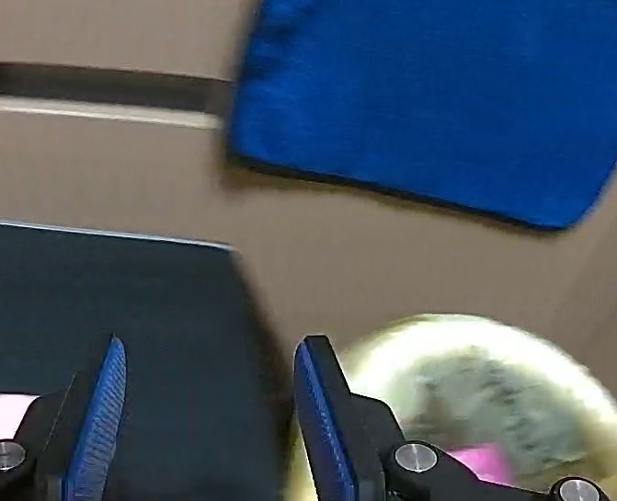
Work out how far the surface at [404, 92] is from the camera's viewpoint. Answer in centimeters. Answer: 34.6 cm
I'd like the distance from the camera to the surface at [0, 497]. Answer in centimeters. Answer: 6.2 cm
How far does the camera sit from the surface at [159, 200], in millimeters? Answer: 356 mm
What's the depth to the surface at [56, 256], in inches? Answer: 13.1 in
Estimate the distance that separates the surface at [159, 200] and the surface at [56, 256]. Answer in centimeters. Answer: 7.6 cm
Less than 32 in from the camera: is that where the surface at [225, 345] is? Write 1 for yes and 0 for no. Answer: 1
